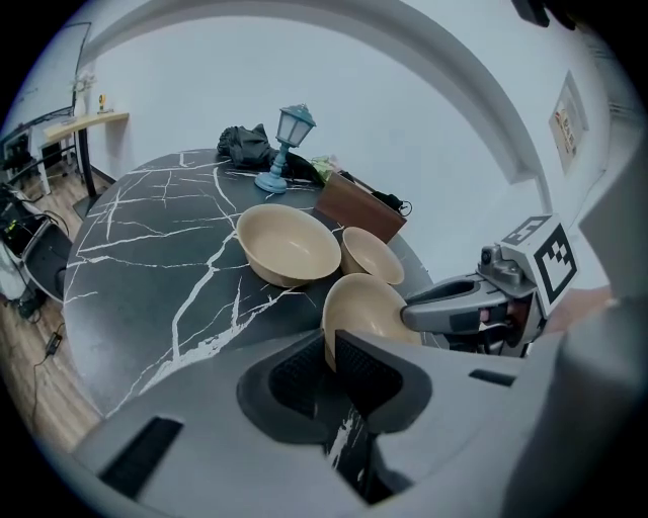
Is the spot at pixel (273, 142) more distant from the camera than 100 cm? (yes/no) no
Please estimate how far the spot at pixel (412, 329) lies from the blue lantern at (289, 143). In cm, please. 35.6 cm
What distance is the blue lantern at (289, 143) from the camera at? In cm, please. 25.1 cm
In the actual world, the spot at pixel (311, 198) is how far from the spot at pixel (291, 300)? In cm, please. 30.4 cm
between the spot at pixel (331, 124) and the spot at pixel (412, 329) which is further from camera the spot at pixel (331, 124)
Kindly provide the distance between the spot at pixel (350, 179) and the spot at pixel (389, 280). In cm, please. 29.8 cm
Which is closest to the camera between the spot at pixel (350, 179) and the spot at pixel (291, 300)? the spot at pixel (291, 300)
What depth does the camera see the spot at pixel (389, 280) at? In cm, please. 23.1 cm
